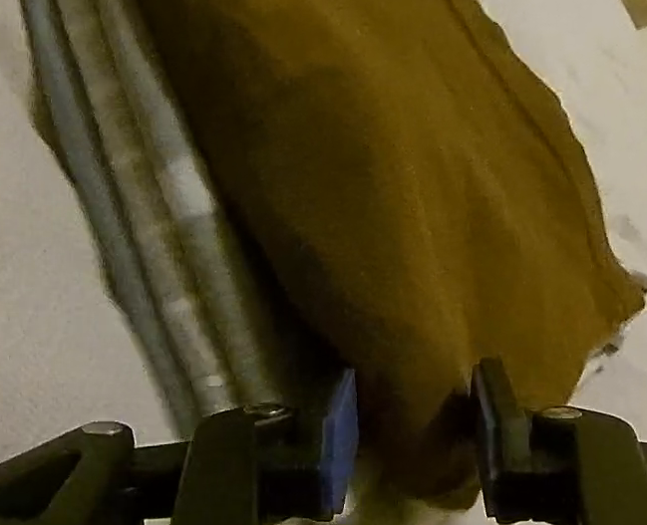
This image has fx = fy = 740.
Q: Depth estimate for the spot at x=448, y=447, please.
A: 0.146 m
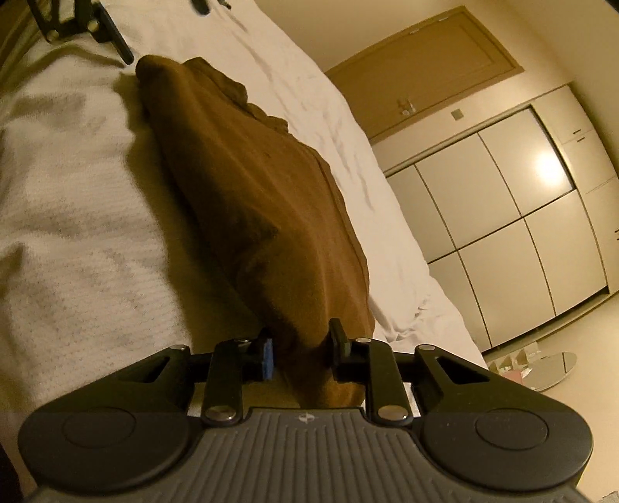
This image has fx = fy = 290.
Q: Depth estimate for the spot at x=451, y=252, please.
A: 1.987 m
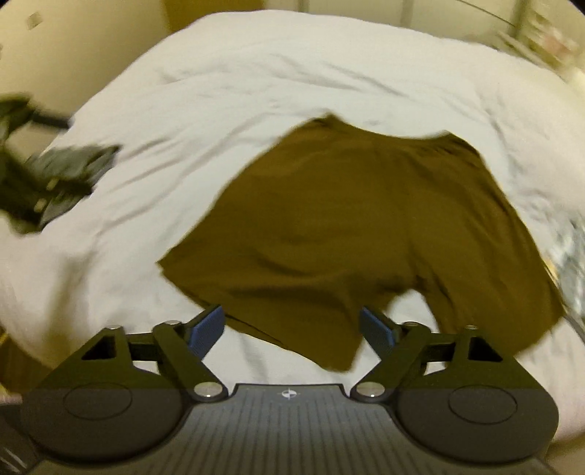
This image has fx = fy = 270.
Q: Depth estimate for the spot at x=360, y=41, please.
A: 0.658 m
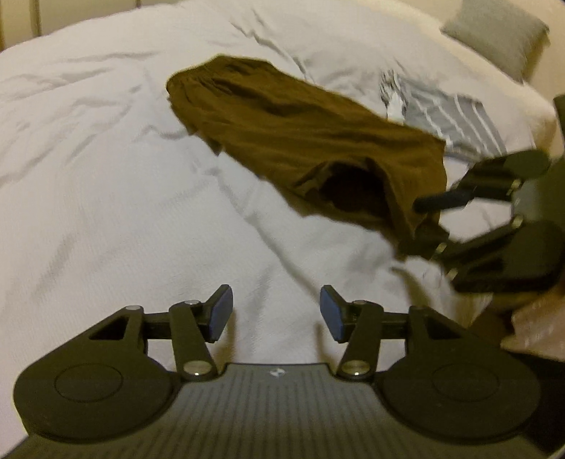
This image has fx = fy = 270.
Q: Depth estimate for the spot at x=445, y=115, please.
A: 0.440 m
